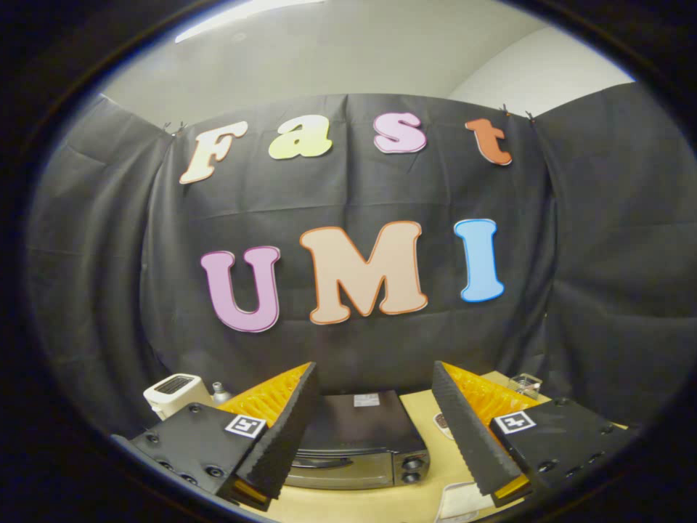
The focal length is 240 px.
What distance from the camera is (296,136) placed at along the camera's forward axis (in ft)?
2.571

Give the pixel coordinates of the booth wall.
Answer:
(607, 276)

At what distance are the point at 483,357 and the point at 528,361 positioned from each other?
0.943 feet

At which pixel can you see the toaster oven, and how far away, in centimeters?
(360, 442), 25.7 centimeters

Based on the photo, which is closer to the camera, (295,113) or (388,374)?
(388,374)

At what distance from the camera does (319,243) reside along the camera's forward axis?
27.62 inches

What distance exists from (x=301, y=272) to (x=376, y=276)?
223 millimetres

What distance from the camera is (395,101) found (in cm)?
80.5

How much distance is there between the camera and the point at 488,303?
70.5cm

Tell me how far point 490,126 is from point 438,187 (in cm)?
54.8

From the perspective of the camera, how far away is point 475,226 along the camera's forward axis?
722 millimetres

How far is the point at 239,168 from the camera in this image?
76.6 cm

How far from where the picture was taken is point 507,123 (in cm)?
79.5

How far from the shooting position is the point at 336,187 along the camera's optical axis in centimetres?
73.8

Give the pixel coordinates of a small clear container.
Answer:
[526,383]

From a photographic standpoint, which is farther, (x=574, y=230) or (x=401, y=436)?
(x=574, y=230)

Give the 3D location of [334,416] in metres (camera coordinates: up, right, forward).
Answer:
(-0.316, -0.037, 0.341)

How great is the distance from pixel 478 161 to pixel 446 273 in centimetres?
53.9

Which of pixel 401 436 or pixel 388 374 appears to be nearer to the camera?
pixel 401 436

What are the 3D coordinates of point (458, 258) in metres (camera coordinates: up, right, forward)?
(0.015, 0.356, 0.716)
